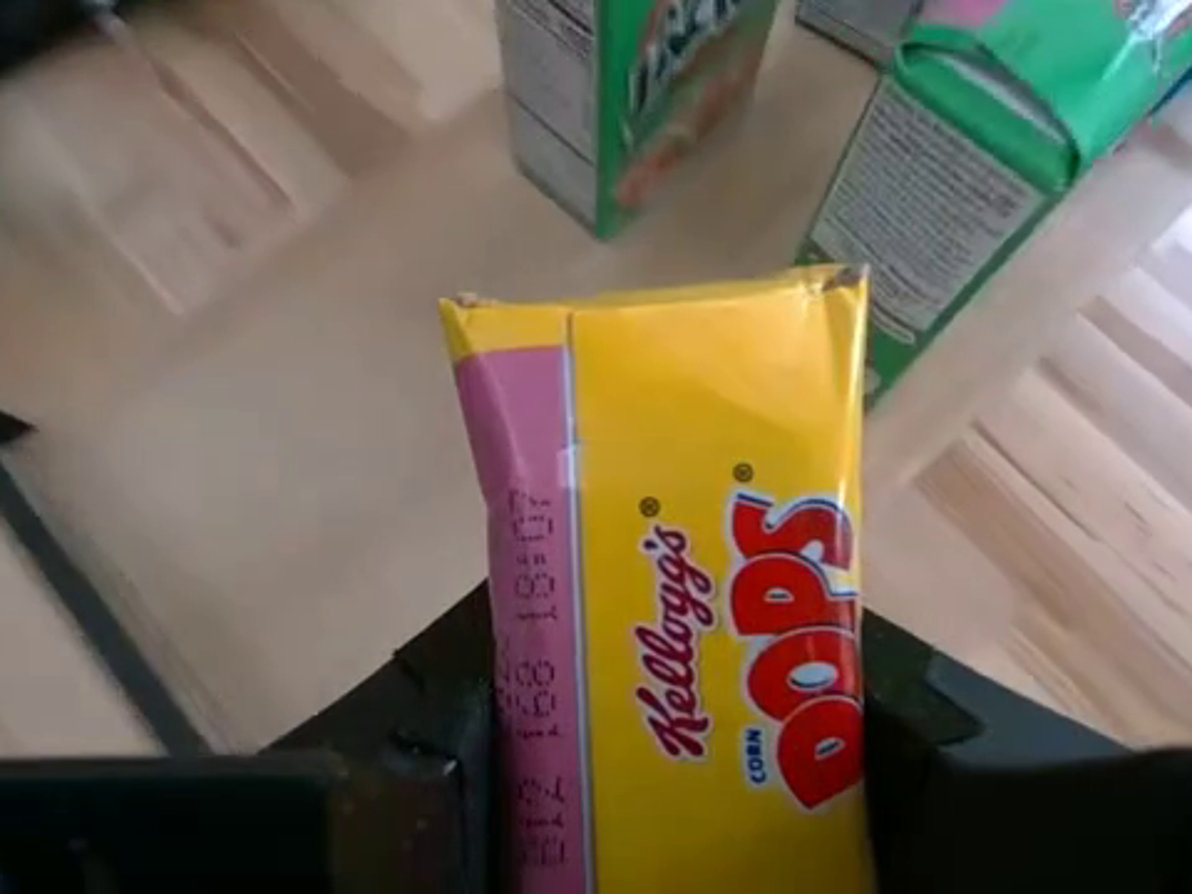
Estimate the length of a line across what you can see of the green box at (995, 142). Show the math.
Physical size ≈ 3.8 cm
Opposite edges: (899, 52), (1057, 200)
Size in pixels = sqrt((1057 - 899)^2 + (200 - 52)^2) = 216 px
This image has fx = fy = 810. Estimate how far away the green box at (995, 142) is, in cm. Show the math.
Distance from the camera = focal length * physical size / size in pixels = 810 * 3.8 / 216 = 14.2 cm
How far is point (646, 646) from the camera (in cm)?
6.9
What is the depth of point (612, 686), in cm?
6.9
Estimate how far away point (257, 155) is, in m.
0.446
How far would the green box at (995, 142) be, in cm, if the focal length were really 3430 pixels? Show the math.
Distance from the camera = focal length * physical size / size in pixels = 3430 * 3.8 / 216 = 60.3 cm
